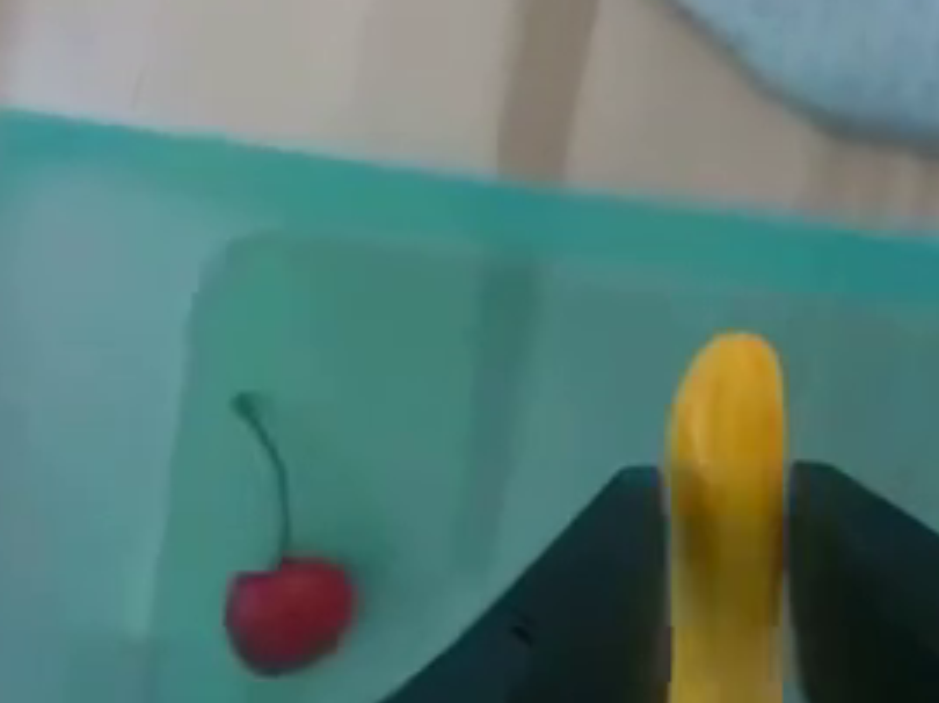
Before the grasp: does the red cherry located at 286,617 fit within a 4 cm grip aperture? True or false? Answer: true
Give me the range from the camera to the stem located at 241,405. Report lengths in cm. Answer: About 21.7 cm.
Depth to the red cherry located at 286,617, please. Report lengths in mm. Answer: The camera is 197 mm from the red cherry located at 286,617.
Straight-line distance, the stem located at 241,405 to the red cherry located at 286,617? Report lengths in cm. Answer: About 4.3 cm apart.
